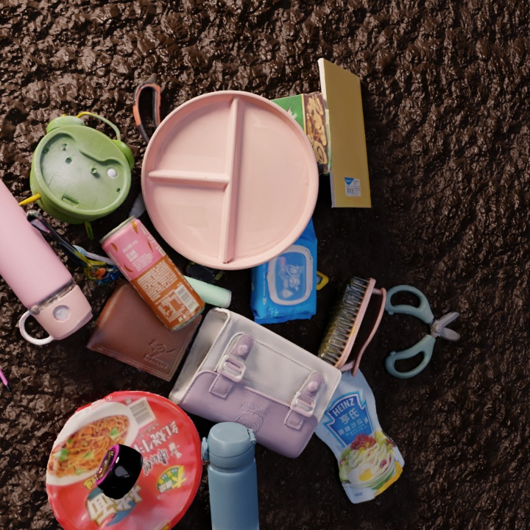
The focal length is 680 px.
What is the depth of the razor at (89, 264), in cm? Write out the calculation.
Edges: (26, 214), (121, 276)
Physical span across the line of sight ≈ 13.7 cm
Apparent span = sqrt((121 - 26)^2 + (276 - 214)^2) = 113 px
Depth = focal length * physical span / apparent span = 680 * 13.7 / 113 = 82.4 cm
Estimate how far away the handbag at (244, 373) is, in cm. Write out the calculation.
Edges: (189, 351), (321, 417)
Physical span across the line of sight ≈ 20.1 cm
Apparent span = sqrt((321 - 189)^2 + (417 - 351)^2) = 148 px
Depth = focal length * physical span / apparent span = 680 * 20.1 / 148 = 92.4 cm
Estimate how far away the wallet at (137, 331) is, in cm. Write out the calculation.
Edges: (101, 311), (186, 351)
Physical span across the line of sight ≈ 12.2 cm
Apparent span = sqrt((186 - 101)^2 + (351 - 311)^2) = 94 px
Depth = focal length * physical span / apparent span = 680 * 12.2 / 94 = 88.3 cm
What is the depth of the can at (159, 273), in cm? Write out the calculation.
Edges: (116, 227), (190, 321)
Physical span across the line of sight ≈ 15.1 cm
Apparent span = sqrt((190 - 116)^2 + (321 - 227)^2) = 120 px
Depth = focal length * physical span / apparent span = 680 * 15.1 / 120 = 85.6 cm
